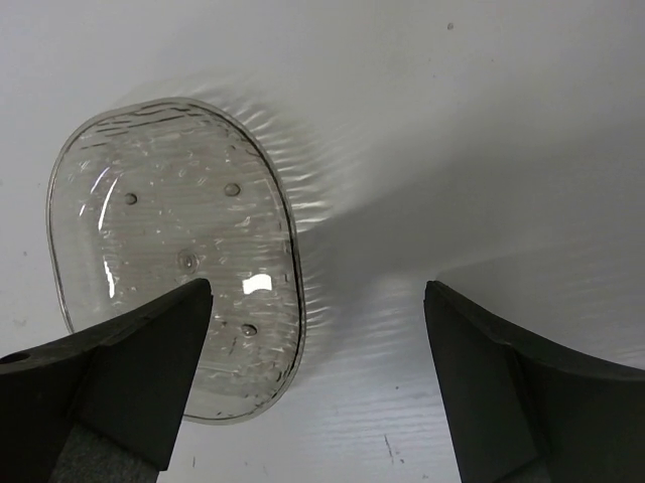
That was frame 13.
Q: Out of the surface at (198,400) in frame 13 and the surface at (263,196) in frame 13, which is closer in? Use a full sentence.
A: Between the surface at (198,400) in frame 13 and the surface at (263,196) in frame 13, the one closer to the camera is the surface at (263,196) in frame 13.
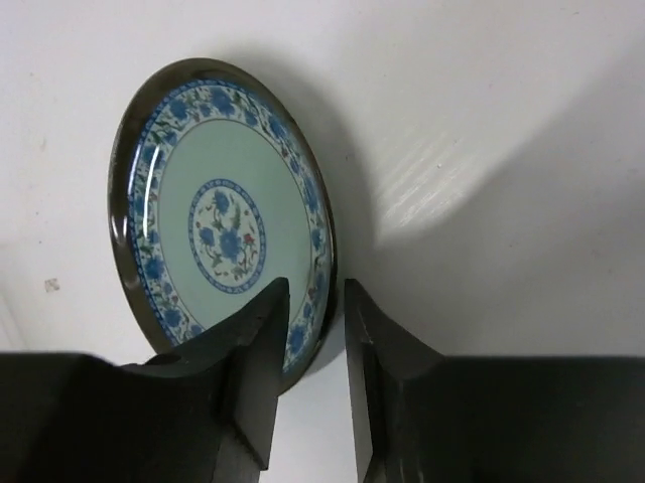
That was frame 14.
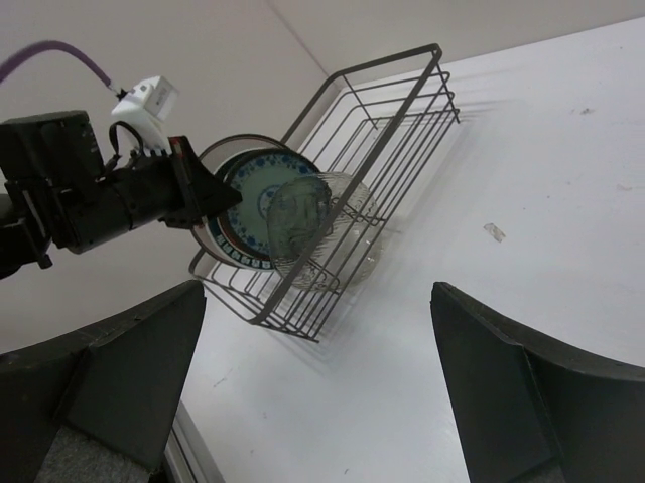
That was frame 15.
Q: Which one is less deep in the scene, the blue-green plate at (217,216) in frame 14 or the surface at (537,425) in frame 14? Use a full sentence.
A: Of the two, the blue-green plate at (217,216) in frame 14 and the surface at (537,425) in frame 14, the one nearest the camera is the surface at (537,425) in frame 14.
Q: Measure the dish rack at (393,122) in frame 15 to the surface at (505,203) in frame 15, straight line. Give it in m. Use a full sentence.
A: Taking depth into account, the dish rack at (393,122) in frame 15 and the surface at (505,203) in frame 15 are 0.152m apart.
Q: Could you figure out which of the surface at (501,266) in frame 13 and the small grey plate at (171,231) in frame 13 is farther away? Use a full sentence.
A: Of the surface at (501,266) in frame 13 and the small grey plate at (171,231) in frame 13, the camera is farther from the small grey plate at (171,231) in frame 13.
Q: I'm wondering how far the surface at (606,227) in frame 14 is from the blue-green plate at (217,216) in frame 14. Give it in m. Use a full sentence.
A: Measured in 3D, the distance from the blue-green plate at (217,216) in frame 14 to the surface at (606,227) in frame 14 is 0.144m.
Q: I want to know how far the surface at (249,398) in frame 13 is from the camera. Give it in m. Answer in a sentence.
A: The distance from the camera to the surface at (249,398) in frame 13 comes out to 0.191m.
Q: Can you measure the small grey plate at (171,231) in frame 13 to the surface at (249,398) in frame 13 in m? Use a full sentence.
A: The distance separating the small grey plate at (171,231) in frame 13 and the surface at (249,398) in frame 13 is roughly 0.090m.
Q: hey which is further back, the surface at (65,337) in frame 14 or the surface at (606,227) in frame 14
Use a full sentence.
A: Of the surface at (65,337) in frame 14 and the surface at (606,227) in frame 14, the one with the larger depth is the surface at (65,337) in frame 14.
